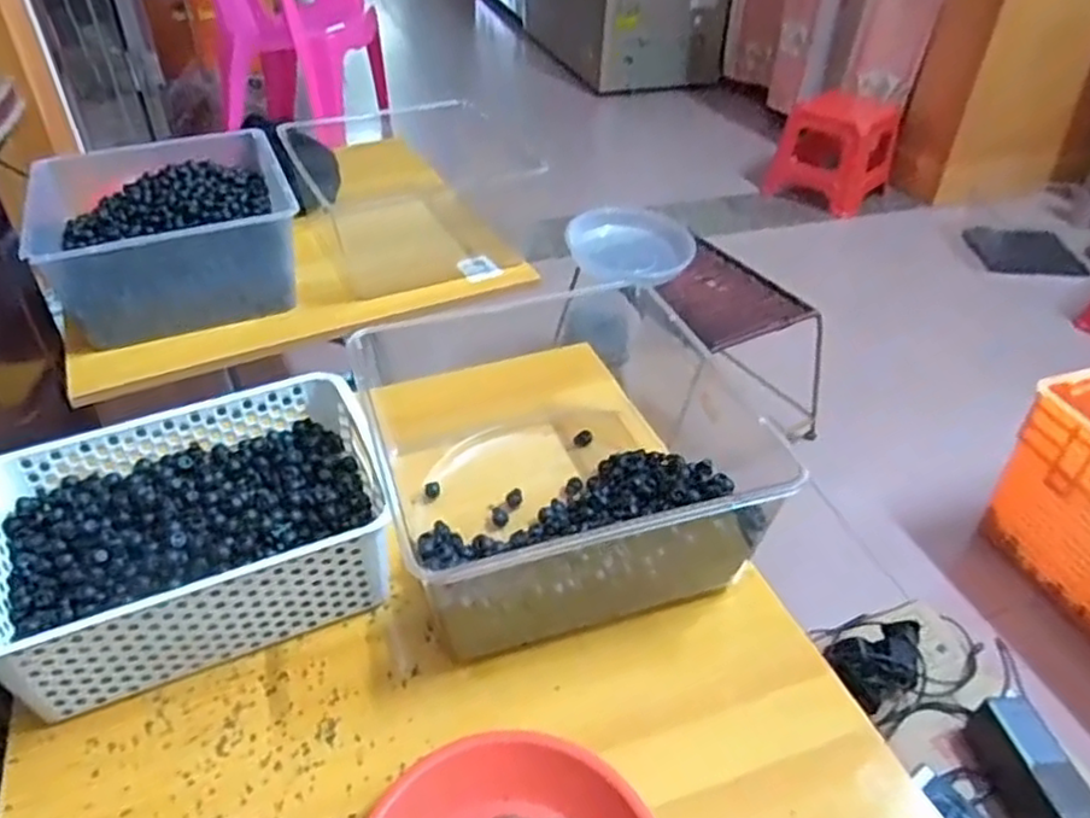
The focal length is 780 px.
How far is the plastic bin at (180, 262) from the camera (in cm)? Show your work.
Edges: (19, 243), (294, 243)
Actual span: about 36.0 cm
Span in pixels = 294 - 19 = 275 px
Distance = focal length * actual span / span in pixels = 780 * 36.0 / 275 = 102.1 cm
